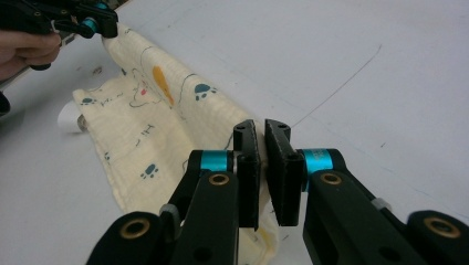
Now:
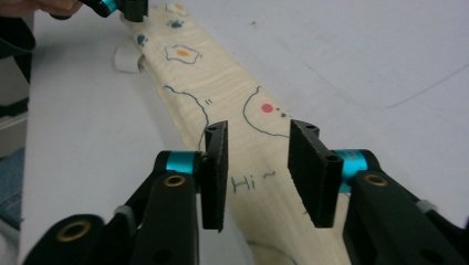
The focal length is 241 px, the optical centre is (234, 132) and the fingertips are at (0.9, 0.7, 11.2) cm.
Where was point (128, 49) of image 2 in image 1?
[71, 108]
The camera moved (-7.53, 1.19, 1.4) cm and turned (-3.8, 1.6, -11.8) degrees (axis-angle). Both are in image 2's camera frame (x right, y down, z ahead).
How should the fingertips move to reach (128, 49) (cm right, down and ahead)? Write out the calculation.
In image 1: (71, 108)
Lens distortion: small
Corrected for the turn = (71, 108) rotated by (3.8, -1.6, 11.8) degrees = (69, 56)
Disparity in x = 69 - 128 = -59 px
Pixels from centre = 69 - 234 = -165 px
Depth = (focal length * move right - pixels from centre * move ahead) / disparity = (241 * (-7.53) - (-165) * 1.4) / (-59) = (-1814.73 - (-231)) / (-59) = -1583.73 / (-59) = 26.8 cm
Right of the camera = (x - centre x) * depth / focal length = (128 - 234) * 26.8 / 241 = -11.8 cm
Down from the camera = (y - centre y) * depth / focal length = (49 - 132) * 26.8 / 241 = -9.2 cm
From the fingertips = (right, down, depth) - fingertips = (-11.8, -9.2, 26.8) - (0.9, 0.7, 11.2) = (-12.7, -9.9, 15.6) cm
Between the fingers? no
